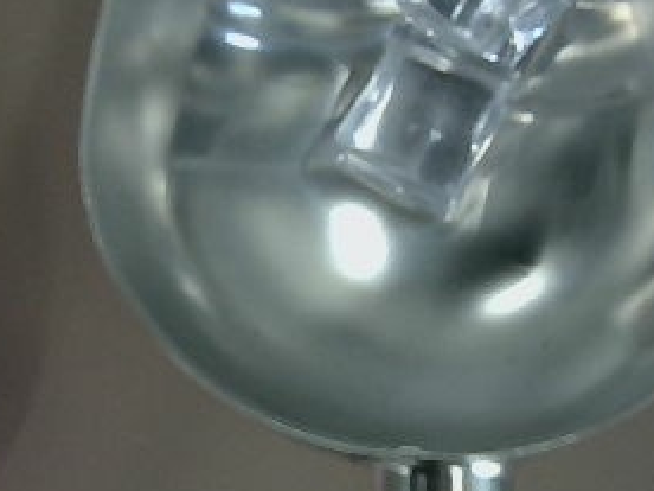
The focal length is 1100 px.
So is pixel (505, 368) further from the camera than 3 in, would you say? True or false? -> true
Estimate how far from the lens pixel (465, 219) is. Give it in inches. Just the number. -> 5.4
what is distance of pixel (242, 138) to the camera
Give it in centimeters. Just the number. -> 15.7
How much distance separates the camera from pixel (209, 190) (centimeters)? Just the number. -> 14.8
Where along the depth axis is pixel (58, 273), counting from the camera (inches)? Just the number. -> 13.1
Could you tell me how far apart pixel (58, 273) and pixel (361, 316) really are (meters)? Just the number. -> 0.225
